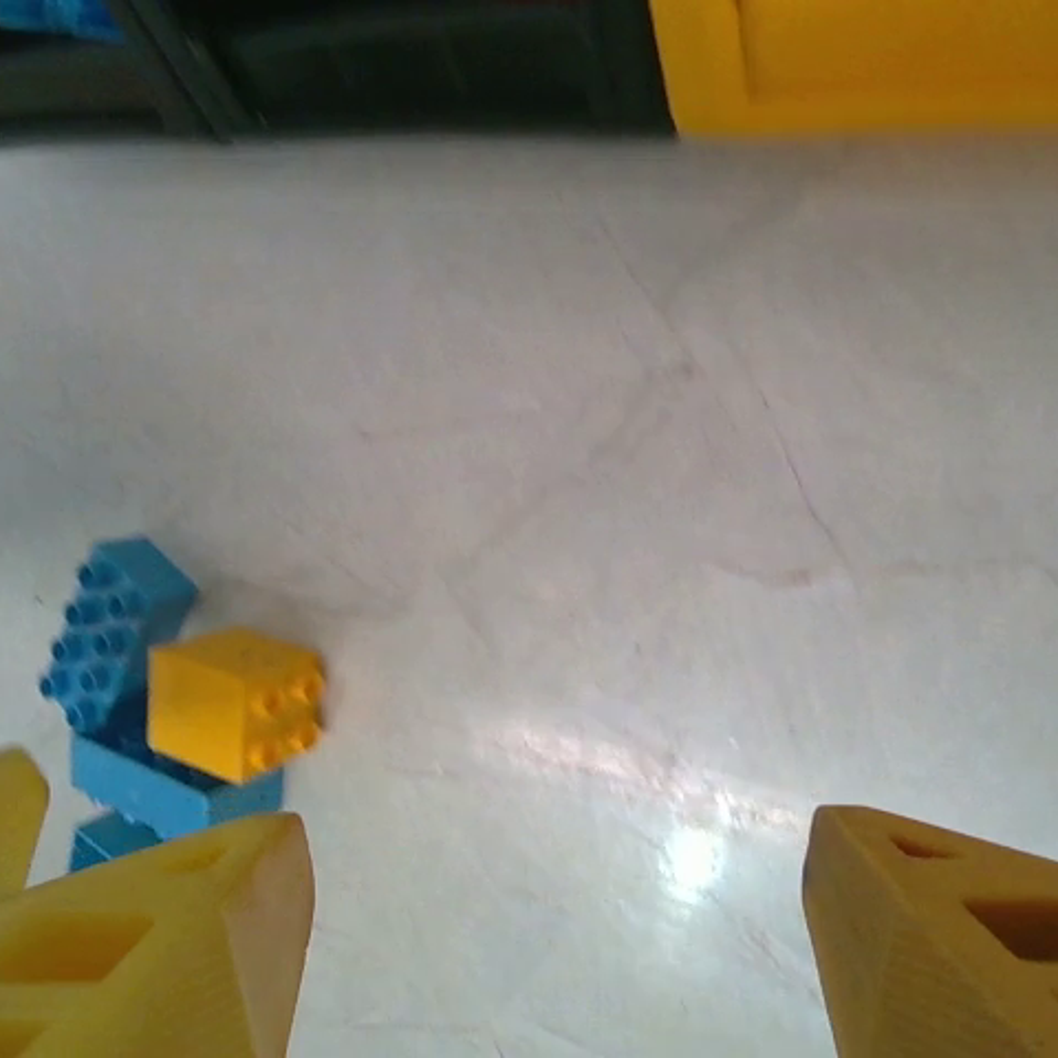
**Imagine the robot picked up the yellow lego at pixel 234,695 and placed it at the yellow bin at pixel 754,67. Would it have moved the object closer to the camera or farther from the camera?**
closer

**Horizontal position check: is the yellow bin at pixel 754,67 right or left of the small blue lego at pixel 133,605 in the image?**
right

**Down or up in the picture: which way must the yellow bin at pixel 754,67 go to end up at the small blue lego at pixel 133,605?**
down

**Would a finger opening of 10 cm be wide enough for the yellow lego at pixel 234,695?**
yes

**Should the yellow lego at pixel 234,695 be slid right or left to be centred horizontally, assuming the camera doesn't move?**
right

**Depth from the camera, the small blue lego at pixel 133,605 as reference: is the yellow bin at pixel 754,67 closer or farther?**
closer

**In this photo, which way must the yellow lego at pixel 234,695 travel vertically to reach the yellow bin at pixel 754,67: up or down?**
up

